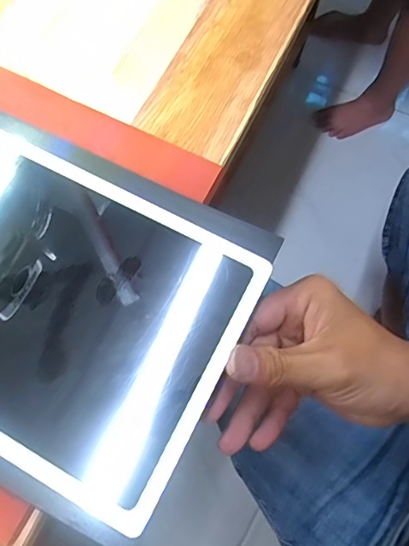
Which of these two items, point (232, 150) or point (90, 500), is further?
point (232, 150)

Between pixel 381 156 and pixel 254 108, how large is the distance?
2.985 feet

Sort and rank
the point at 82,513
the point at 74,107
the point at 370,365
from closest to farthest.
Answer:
the point at 82,513 → the point at 370,365 → the point at 74,107

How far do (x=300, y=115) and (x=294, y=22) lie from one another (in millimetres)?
840

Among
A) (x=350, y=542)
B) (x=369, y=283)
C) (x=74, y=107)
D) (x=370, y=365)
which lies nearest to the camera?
(x=370, y=365)

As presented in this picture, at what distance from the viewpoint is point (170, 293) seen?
0.271 m

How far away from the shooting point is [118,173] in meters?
0.295

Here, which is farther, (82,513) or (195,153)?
(195,153)

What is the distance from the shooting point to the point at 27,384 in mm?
246

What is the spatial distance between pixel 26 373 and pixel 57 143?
0.142 metres

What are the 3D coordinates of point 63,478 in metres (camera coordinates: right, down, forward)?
(-0.068, 0.098, 0.234)

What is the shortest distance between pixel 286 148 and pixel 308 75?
23.7 centimetres

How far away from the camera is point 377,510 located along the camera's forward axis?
418mm

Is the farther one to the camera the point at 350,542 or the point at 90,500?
the point at 350,542

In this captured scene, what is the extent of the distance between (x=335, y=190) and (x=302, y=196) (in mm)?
76

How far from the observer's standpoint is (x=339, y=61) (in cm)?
124.7

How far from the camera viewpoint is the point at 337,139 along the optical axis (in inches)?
46.13

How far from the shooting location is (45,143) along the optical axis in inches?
11.68

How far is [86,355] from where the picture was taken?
0.254m

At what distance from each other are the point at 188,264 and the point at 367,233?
2.951 feet

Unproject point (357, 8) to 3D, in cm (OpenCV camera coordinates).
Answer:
(39.7, -68.8, 125.1)

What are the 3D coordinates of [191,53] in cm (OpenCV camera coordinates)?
(-1.0, -16.9, 36.3)

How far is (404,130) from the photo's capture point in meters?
1.175
